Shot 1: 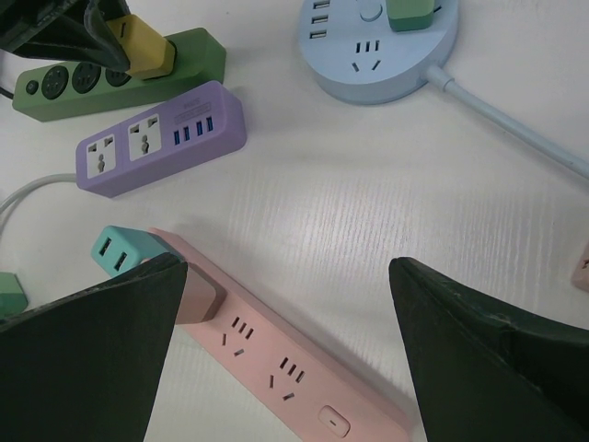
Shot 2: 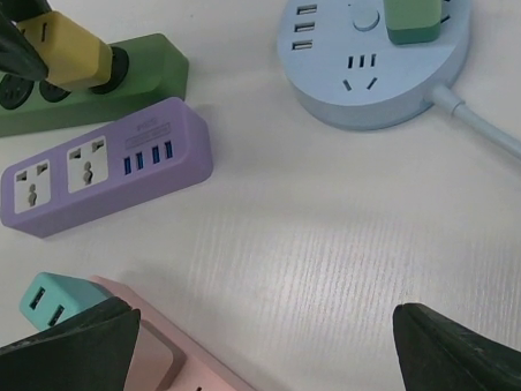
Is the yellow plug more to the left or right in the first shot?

left

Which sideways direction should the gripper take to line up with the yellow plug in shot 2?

left

